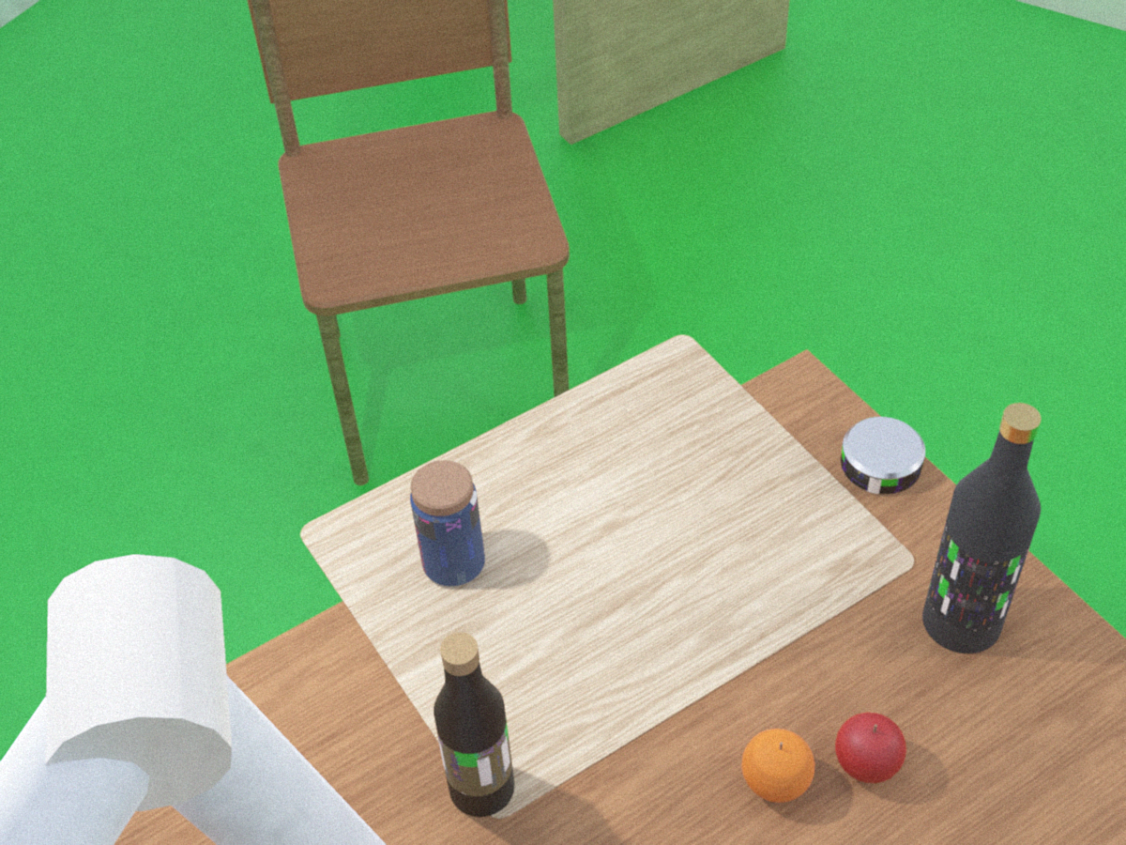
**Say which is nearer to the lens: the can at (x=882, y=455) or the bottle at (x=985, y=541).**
bottle

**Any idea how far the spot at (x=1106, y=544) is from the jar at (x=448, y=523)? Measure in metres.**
1.55

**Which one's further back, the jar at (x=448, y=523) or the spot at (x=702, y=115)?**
spot at (x=702, y=115)

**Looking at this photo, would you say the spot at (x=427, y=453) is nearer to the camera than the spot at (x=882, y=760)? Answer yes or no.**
No

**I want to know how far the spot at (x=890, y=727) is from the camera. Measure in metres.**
1.32

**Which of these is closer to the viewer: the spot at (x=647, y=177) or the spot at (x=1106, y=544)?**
spot at (x=1106, y=544)

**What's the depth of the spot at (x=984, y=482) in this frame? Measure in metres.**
1.27

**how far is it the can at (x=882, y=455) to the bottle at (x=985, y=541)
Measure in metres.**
0.26

